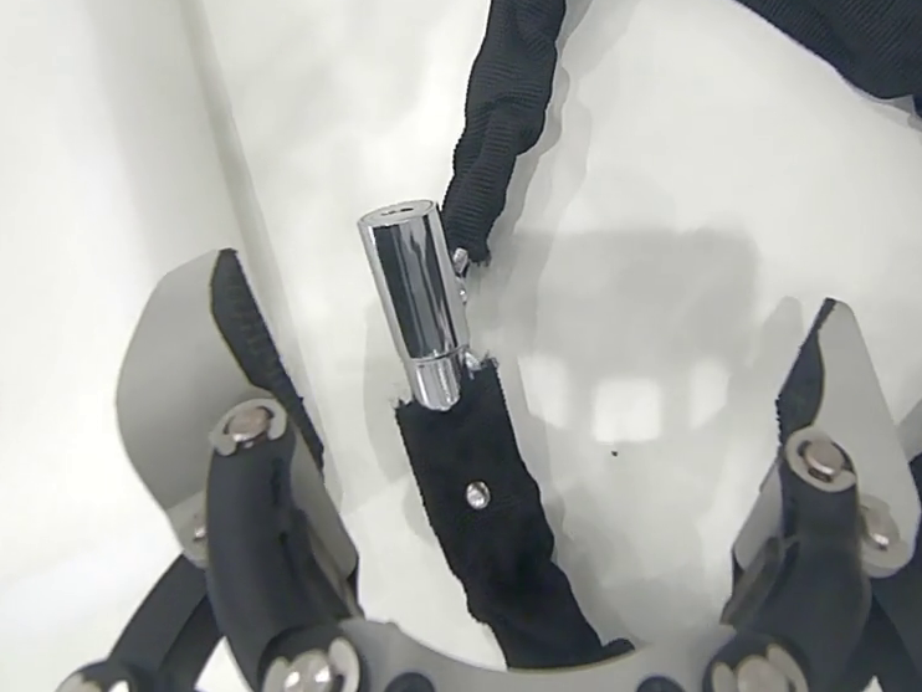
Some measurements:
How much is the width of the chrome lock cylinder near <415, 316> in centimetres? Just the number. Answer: 1.8
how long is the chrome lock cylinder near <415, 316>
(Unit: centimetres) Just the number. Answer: 4.8
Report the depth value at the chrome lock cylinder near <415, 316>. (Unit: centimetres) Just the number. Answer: 13.6
